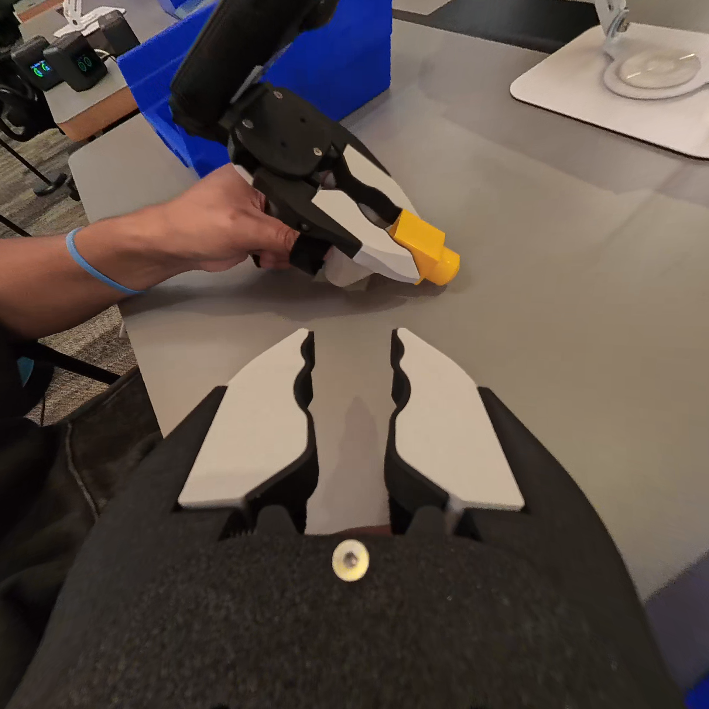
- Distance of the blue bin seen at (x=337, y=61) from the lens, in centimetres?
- 33.8 cm
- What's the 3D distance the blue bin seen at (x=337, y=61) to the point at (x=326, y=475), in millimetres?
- 437 mm
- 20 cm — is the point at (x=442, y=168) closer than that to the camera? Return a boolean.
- False
